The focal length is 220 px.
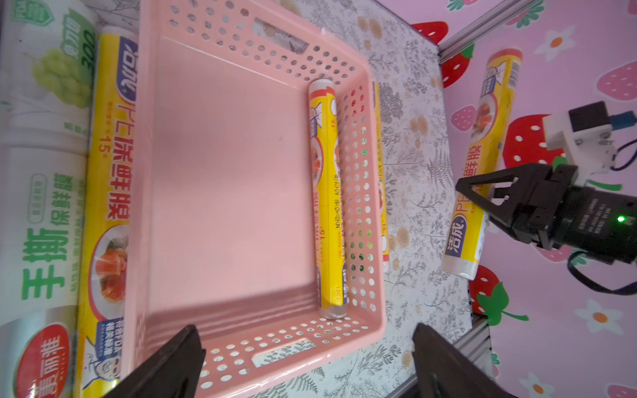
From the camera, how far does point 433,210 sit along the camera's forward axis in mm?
490

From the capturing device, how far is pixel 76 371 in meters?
0.162

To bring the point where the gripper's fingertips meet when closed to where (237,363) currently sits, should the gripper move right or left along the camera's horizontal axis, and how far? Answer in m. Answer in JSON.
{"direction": "left", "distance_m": 0.068}

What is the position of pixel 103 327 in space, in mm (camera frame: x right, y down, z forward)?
(-157, 87, 167)

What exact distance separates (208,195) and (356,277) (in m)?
0.210

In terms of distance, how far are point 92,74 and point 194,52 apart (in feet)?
0.350

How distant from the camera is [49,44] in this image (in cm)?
16.1

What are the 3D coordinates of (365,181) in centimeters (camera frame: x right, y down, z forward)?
(7.2, -2.9, 29.8)

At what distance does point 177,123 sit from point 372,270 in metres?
0.278

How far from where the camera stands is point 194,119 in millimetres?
250

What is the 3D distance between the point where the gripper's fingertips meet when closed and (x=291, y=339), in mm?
173

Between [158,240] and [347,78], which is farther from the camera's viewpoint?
[347,78]

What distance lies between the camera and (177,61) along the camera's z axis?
0.811 feet

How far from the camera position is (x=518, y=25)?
0.523 meters

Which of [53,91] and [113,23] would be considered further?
[113,23]

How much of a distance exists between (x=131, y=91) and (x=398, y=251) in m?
0.426

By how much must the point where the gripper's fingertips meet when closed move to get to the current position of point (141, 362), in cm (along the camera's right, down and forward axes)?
(-13.3, 6.5, 7.8)

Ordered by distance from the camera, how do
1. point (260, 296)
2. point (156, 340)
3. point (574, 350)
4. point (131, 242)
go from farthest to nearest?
point (574, 350), point (260, 296), point (156, 340), point (131, 242)

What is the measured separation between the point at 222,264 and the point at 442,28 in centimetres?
73.1

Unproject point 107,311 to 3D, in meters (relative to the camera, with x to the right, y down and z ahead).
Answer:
(-0.156, 0.076, 0.170)

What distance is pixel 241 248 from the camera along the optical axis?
0.864 feet

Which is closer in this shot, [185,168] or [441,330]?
[185,168]

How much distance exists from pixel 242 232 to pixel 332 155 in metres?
0.150

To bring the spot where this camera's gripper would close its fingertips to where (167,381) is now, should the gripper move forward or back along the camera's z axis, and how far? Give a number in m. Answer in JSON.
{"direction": "back", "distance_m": 0.023}

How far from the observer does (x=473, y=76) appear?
0.593 meters

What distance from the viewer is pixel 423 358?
0.087 metres

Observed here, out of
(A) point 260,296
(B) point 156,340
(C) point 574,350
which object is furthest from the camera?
(C) point 574,350
